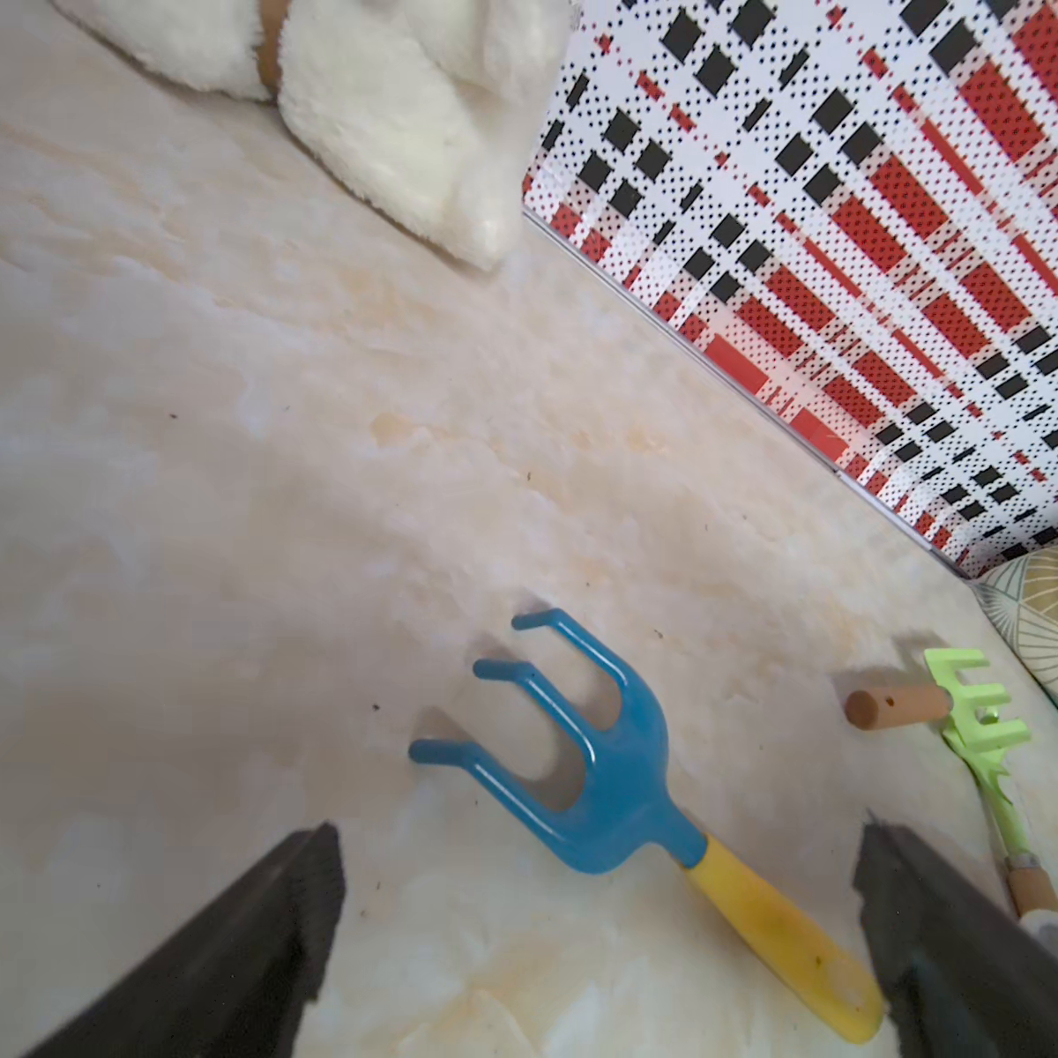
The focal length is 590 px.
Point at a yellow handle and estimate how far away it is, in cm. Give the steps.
Position in the image: (837, 986)
Edges: (765, 964), (807, 916)
Span in the image = √((807 - 765)² + (964 - 916)²) = 64 px
Physical span ≈ 2.4 cm
Distance = focal length · physical span / span in the image = 590 · 2.4 / 64 = 22.1 cm
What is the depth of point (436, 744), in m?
0.205
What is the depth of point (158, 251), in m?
0.235
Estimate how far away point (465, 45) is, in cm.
25.7
